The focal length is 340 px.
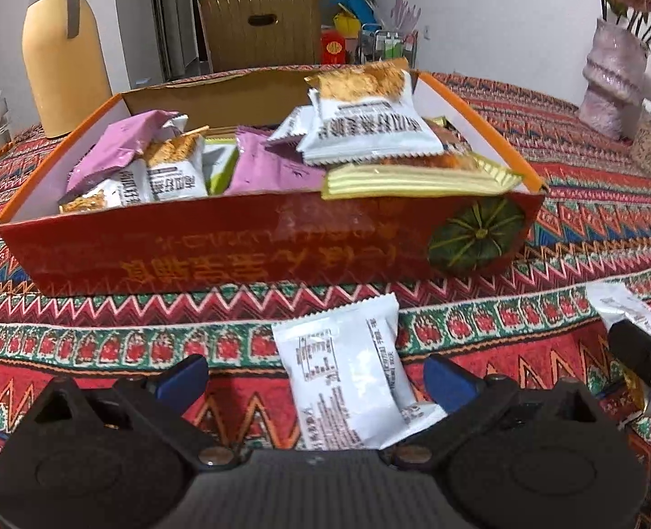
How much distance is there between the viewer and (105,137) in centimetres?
21.2

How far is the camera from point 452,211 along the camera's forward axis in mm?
155

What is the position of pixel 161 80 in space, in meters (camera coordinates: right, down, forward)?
(-1.600, -1.824, 2.706)

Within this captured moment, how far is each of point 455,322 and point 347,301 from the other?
0.205 ft

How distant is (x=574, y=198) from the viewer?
282 mm

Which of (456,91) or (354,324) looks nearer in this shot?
(354,324)

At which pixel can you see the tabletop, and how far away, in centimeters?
(95, 333), 16.5 centimeters

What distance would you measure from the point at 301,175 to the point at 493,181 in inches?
4.51

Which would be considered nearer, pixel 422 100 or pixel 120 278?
pixel 120 278

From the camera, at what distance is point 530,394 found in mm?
84

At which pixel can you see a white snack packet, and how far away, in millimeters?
[345, 379], 132 millimeters

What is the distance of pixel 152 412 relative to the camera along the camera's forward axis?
0.073m

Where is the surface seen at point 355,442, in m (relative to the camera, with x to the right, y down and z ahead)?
(0.012, 0.069, 0.119)

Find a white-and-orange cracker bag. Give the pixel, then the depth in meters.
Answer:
(367,120), 0.146 meters

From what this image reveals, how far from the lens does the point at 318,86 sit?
0.563ft

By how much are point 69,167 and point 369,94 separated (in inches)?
9.04

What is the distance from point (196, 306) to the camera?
0.183m

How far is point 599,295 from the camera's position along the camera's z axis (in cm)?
12.8

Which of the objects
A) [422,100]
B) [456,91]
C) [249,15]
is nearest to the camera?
[422,100]

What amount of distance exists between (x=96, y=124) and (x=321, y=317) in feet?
0.886

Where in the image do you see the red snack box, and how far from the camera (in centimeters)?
(254, 242), 16.1 centimeters
